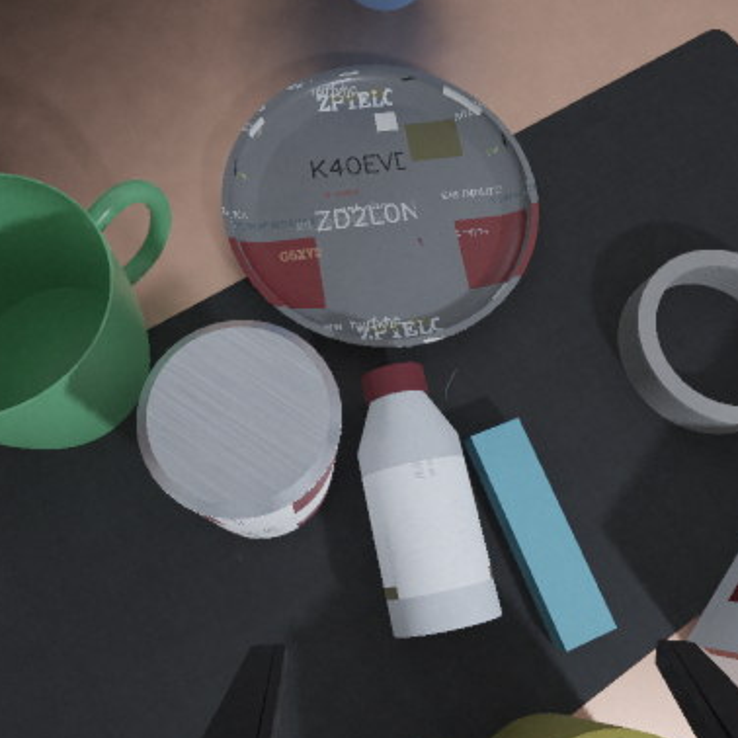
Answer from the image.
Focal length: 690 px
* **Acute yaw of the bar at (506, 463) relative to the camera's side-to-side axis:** 68 deg
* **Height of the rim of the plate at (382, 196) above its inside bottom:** 1.0 centimetres
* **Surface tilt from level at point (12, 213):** 89 deg
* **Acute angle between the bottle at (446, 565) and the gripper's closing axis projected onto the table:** 79 deg
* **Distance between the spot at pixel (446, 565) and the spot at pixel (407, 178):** 21.4 centimetres
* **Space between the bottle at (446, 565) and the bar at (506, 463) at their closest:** 1.0 centimetres
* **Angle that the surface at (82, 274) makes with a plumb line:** 9 deg
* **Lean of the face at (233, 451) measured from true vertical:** 90 deg
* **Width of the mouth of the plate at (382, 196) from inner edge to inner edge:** 16.4 centimetres
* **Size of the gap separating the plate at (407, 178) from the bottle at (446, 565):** 1.5 centimetres
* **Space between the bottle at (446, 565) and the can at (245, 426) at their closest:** 1.2 centimetres
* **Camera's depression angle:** 73 deg
